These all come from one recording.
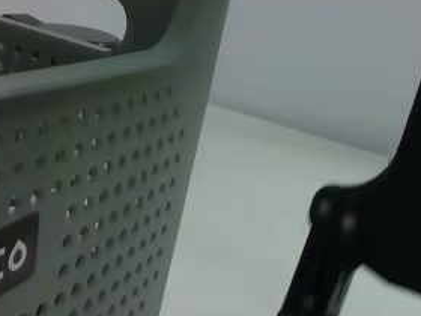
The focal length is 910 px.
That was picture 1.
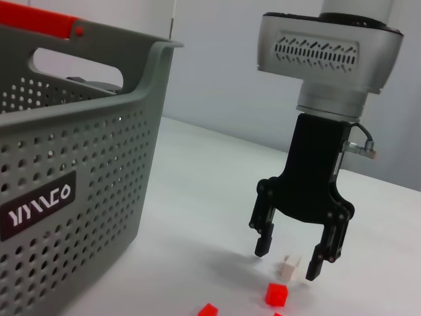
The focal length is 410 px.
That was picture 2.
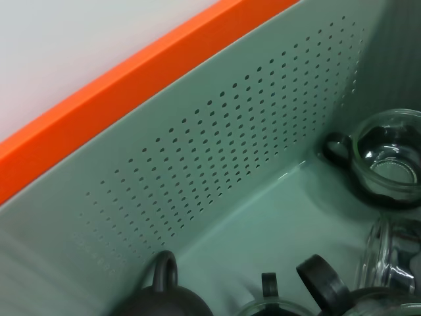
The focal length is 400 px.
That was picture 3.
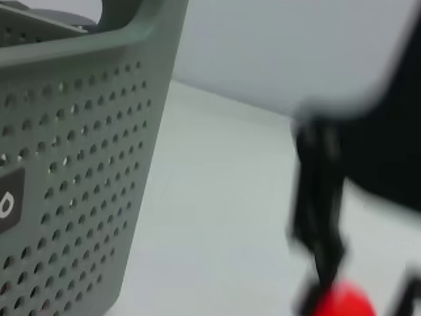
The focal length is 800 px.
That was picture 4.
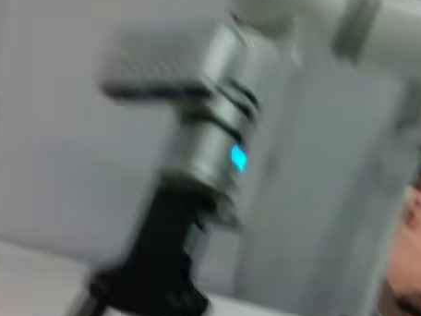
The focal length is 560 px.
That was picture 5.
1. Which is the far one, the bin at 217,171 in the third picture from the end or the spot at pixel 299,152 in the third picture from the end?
spot at pixel 299,152 in the third picture from the end
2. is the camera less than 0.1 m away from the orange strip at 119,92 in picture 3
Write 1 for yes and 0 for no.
0
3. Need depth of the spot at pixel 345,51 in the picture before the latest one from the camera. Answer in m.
0.866
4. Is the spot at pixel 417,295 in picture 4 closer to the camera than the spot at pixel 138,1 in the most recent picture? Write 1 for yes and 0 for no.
1
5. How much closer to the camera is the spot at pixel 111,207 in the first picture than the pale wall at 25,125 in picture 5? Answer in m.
0.483
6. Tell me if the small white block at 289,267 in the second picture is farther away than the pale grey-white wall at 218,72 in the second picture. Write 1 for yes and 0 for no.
0
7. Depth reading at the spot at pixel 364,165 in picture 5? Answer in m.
0.861
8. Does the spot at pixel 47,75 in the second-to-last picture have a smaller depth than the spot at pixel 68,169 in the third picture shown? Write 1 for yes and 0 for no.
0
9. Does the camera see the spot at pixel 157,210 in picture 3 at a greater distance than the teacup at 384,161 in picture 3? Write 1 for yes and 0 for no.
0
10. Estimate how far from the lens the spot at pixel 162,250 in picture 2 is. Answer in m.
0.397
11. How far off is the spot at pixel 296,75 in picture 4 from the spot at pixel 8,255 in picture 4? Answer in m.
0.646
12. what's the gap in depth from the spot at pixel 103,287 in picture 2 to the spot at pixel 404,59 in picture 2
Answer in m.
0.445
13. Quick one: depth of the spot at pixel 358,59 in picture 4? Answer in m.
0.865
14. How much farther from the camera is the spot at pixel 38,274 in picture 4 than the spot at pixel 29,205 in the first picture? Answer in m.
0.042
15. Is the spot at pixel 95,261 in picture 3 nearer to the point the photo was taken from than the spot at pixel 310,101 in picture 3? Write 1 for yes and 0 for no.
1
